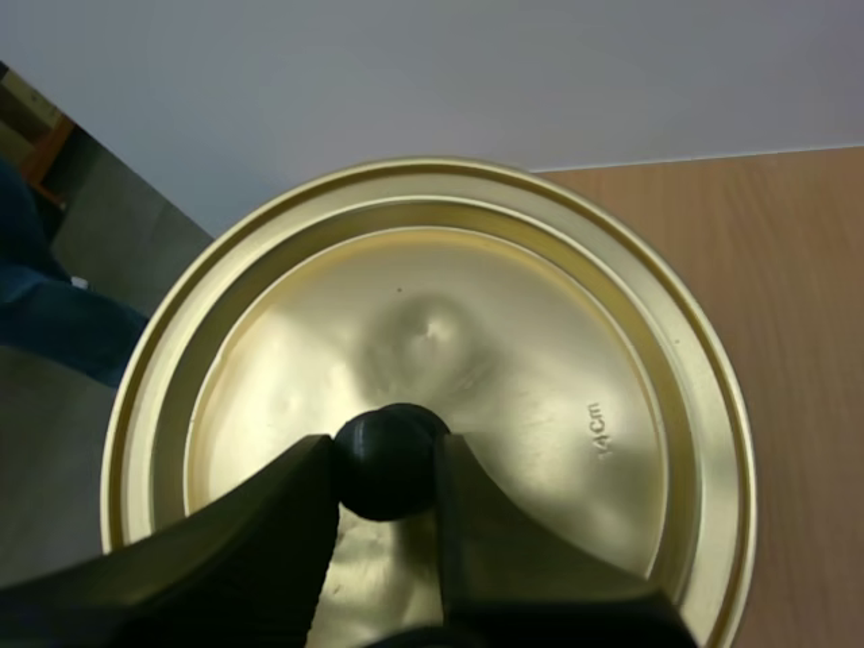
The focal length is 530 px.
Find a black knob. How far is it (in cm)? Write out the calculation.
Pixel: (385, 446)
Edges: (390, 405), (390, 519)
Apparent size = 519 - 405 = 114 px
Actual size: about 2.6 cm
Distance from the camera = focal length * actual size / apparent size = 530 * 2.6 / 114 = 12.1 cm
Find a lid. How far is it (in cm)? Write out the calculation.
Pixel: (461, 289)
Edges: (146, 332), (747, 428)
Apparent size = sqrt((747 - 146)^2 + (428 - 332)^2) = 609 px
Actual size: about 15.8 cm
Distance from the camera = focal length * actual size / apparent size = 530 * 15.8 / 609 = 13.8 cm
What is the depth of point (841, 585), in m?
0.22
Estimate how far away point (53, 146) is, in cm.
202.6
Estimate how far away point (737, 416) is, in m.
0.12
